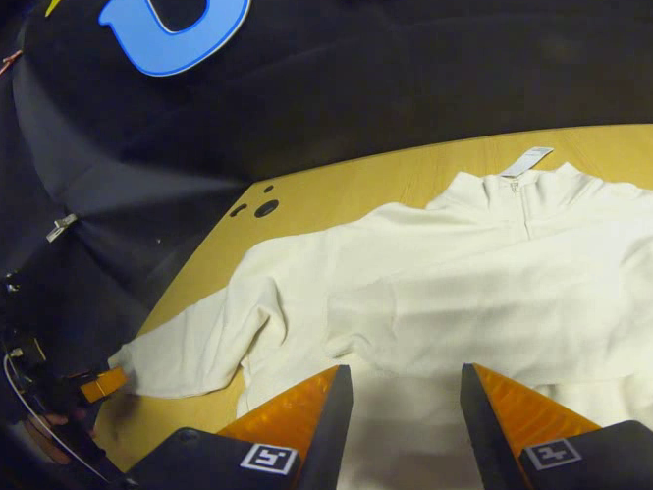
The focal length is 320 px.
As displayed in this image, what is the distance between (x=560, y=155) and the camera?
360mm

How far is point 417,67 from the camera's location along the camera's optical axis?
0.379 m

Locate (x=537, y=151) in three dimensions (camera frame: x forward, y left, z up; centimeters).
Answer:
(38.6, -31.8, 16.6)

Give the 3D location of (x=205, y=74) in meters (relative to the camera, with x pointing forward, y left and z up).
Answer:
(0.445, 0.231, 0.324)

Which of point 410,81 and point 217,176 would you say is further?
point 217,176

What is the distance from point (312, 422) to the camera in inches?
3.65

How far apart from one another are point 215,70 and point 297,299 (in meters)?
0.437

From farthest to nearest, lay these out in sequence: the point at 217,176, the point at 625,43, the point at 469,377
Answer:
the point at 217,176, the point at 625,43, the point at 469,377

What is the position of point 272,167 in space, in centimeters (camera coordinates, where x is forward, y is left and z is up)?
(66.0, 12.3, 18.7)

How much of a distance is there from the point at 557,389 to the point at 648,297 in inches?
4.64

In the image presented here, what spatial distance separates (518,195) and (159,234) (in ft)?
2.501

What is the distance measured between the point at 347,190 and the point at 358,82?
21.0cm

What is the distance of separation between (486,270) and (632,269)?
0.483 ft

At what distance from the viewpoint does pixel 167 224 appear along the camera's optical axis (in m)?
0.720

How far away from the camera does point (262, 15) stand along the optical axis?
0.336 m

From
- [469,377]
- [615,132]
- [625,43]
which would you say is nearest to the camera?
[469,377]

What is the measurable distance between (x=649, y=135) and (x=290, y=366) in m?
0.671

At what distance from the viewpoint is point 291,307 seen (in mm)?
374

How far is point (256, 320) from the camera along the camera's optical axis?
0.353 meters

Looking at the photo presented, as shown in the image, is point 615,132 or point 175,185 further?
point 175,185

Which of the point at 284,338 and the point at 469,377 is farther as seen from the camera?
the point at 284,338

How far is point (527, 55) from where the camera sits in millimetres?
299

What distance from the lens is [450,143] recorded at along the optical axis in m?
0.514
